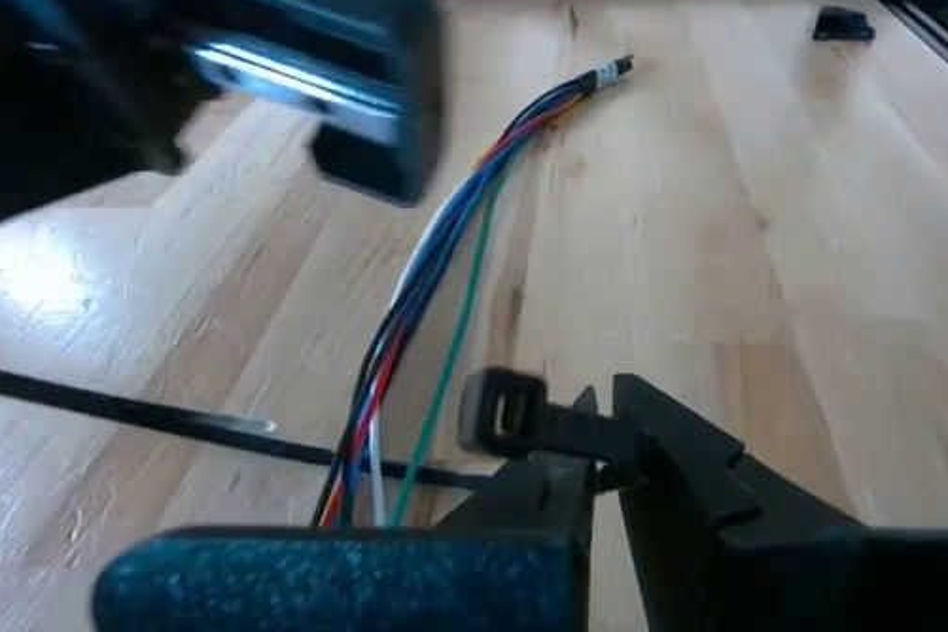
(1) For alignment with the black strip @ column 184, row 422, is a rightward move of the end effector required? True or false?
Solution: false
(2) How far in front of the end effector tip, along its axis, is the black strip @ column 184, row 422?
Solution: 6.0 cm in the pointing direction.
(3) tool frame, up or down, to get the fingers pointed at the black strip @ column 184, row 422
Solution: It's down.
